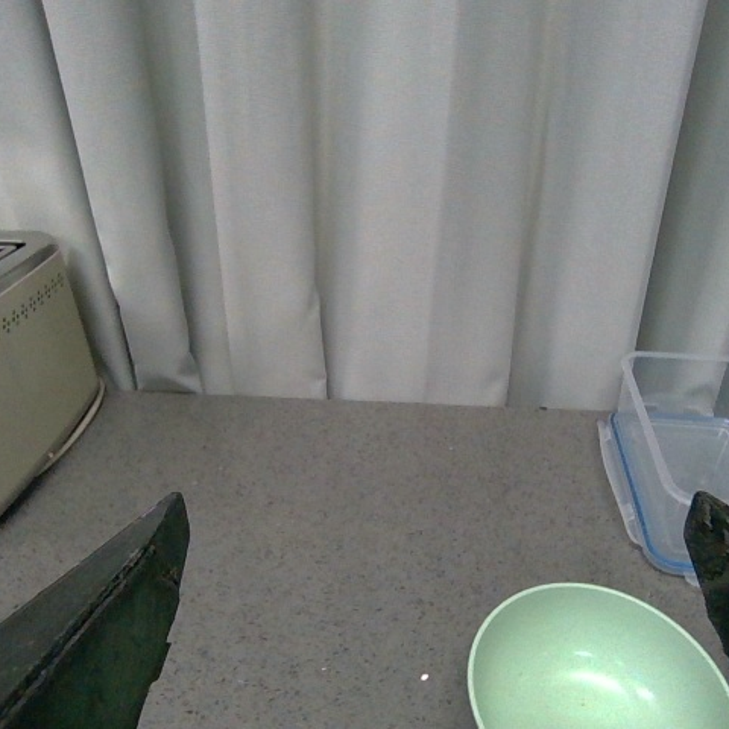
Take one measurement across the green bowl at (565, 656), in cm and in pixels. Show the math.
Real size ≈ 13.0 cm
Edge pixels: (470, 656), (708, 656)
Size in pixels = 708 - 470 = 238 px
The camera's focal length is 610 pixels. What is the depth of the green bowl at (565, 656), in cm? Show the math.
Distance from the camera = focal length * real size / size in pixels = 610 * 13.0 / 238 = 33.3 cm
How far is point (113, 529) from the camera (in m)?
0.487
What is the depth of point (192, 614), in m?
0.416
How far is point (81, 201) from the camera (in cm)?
56.3
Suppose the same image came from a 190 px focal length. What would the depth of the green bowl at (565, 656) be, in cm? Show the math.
Distance from the camera = focal length * real size / size in pixels = 190 * 13.0 / 238 = 10.4 cm
